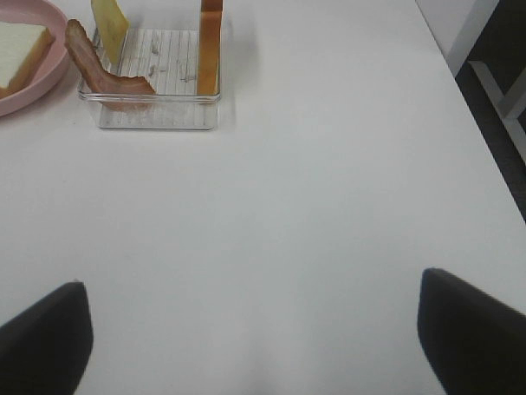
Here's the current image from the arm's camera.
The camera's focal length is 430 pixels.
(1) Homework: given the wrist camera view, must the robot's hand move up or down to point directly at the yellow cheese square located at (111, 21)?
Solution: up
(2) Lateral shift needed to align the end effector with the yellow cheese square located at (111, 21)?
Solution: left 5.6 inches
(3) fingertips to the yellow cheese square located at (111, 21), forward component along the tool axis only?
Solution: about 16.4 inches
